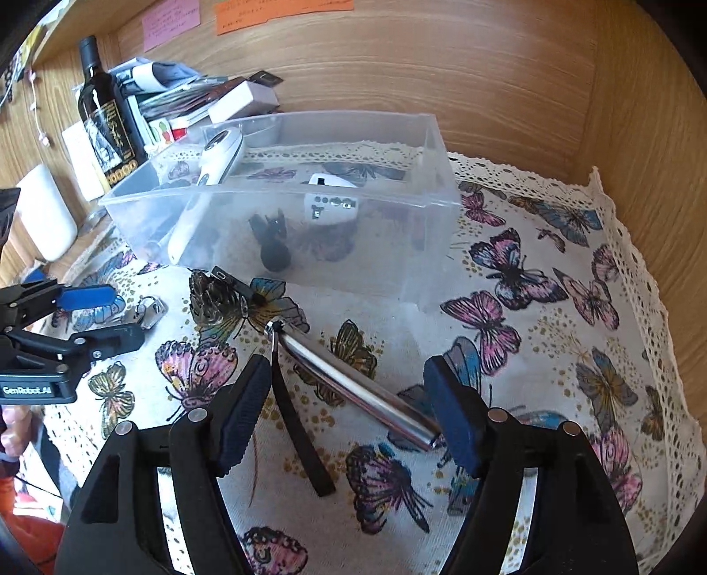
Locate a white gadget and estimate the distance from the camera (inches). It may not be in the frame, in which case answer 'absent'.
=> 329,199, 4.5 in
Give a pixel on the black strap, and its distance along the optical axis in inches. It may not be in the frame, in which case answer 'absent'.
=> 296,425, 4.7 in
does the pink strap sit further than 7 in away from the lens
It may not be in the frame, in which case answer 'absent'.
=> absent
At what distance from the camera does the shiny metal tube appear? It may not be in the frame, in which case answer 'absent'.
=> 4.8 in
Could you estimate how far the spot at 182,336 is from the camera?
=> 6.0 in
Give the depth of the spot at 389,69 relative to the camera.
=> 10.0 in
